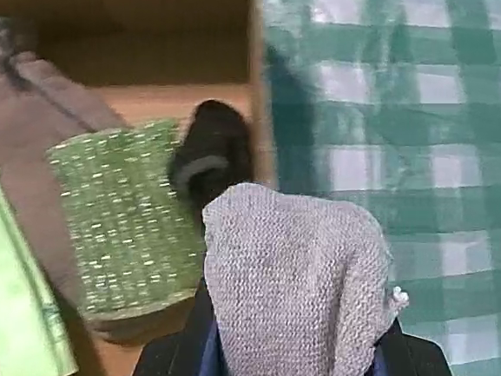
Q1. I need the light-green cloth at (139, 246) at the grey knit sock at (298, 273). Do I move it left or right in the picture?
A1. right

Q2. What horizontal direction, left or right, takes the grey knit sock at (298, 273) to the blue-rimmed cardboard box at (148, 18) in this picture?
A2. left

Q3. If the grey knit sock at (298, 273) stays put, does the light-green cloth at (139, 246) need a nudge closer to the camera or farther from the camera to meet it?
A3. closer

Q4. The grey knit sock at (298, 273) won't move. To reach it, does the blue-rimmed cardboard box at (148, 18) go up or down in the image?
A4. down

